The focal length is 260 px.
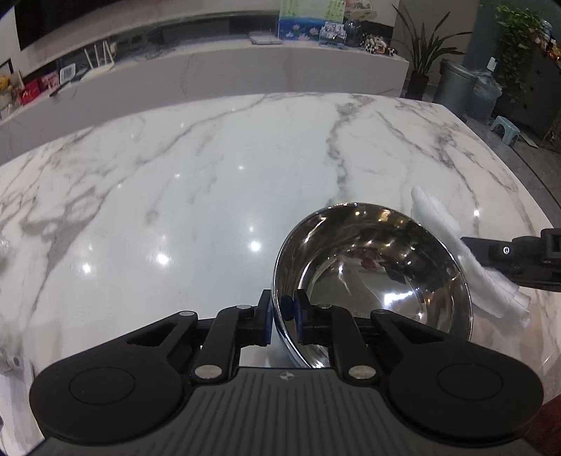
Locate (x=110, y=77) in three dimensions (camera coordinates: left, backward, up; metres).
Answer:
(0.849, -0.882, 0.756)

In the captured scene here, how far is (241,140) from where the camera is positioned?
32.0 centimetres

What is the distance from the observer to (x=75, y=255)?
0.660 ft

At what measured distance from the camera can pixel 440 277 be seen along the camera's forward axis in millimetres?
168

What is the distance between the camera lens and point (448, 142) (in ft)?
1.244

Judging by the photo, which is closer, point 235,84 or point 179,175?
point 179,175

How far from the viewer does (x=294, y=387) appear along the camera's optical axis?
0.055 metres

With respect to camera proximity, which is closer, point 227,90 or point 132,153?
point 132,153

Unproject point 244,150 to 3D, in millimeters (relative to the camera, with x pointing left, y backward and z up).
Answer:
(51, -307, 102)

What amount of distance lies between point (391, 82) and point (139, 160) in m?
1.480

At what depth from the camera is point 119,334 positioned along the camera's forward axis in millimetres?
164

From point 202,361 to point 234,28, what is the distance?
1.596 meters

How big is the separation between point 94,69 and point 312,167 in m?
1.446

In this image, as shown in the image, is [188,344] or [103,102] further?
[103,102]

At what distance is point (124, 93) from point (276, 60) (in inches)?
30.44

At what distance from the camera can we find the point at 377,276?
19.0 centimetres

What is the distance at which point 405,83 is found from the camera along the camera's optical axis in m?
1.389

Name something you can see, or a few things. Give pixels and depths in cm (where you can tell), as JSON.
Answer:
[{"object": "white folded cloth", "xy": [466, 255]}, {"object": "bowl", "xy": [371, 276], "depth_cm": 19.0}, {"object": "table", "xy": [210, 182], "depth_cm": 26.8}]
